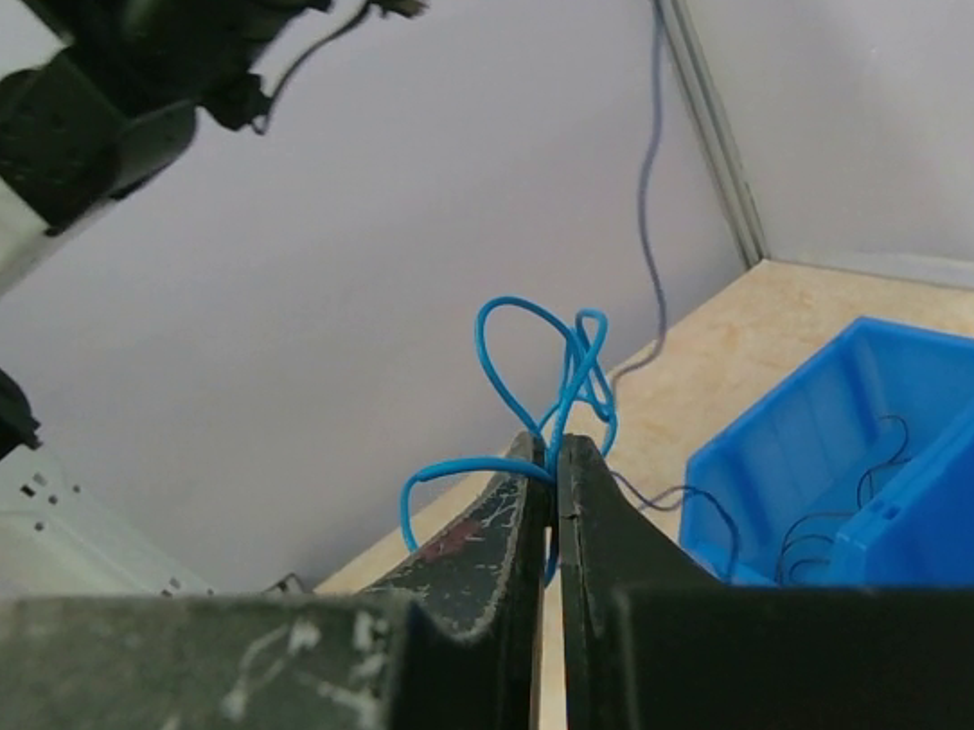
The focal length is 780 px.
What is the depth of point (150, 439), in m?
0.77
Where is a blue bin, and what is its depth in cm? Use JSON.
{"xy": [868, 405], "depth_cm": 65.5}
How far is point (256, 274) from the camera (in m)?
0.79
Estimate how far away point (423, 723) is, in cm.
3.8
